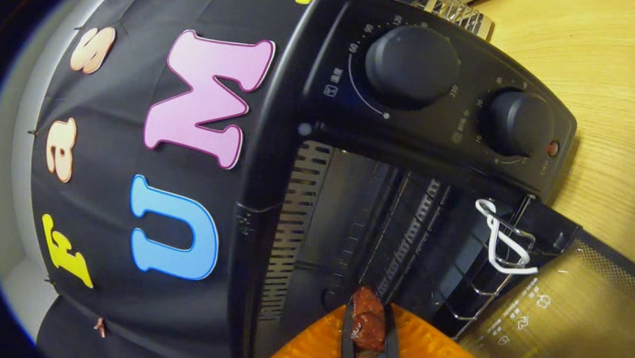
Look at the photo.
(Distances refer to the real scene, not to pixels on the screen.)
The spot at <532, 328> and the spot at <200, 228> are 74.5 cm apart.
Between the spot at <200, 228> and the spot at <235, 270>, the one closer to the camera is the spot at <235, 270>.
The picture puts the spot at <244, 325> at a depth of 14.2 cm.
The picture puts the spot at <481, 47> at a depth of 8.6 cm.
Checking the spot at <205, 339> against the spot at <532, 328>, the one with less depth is the spot at <532, 328>.
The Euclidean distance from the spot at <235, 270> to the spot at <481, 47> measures 16.9 cm.
